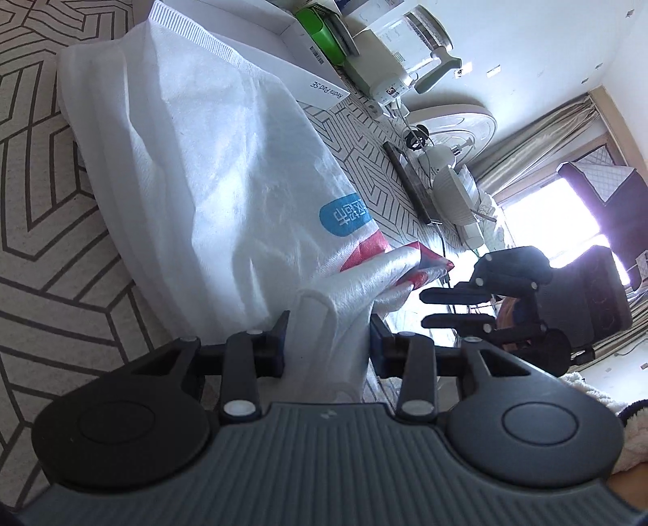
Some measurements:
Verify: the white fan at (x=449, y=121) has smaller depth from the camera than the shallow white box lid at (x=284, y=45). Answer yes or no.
No

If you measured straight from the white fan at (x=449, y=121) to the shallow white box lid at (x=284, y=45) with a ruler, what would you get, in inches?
Approximately 44.8 inches.

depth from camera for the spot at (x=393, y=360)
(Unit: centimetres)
9.8 centimetres or so.

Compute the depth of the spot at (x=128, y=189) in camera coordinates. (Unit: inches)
Close to 4.0 inches.

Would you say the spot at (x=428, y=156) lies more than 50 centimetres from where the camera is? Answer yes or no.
Yes

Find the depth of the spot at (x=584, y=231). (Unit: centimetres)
Around 217.6 centimetres.

